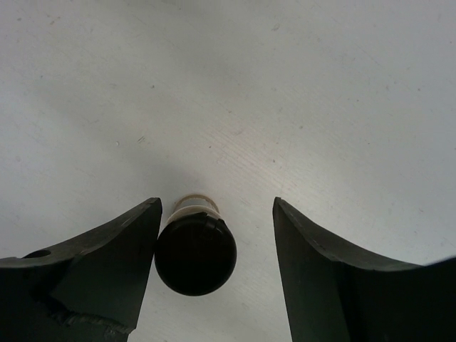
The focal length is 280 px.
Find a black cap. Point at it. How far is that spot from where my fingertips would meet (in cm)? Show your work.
Where the fingertips would meet: at (216, 206), depth ≈ 14.9 cm
Black cap: at (195, 249), depth ≈ 12.9 cm
Forward = object depth - fingertip depth = 12.9 - 14.9 = -2.0 cm
Right of the fingertips ≈ -0.9 cm
Down from the fingertips ≈ 1.8 cm
Straight-line distance = √(forward² + right² + down²) = √((-2.0)² + (-0.9)² + 1.8²) = 2.8 cm
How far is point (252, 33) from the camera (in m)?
0.240
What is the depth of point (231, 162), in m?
0.242
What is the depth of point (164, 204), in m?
0.237
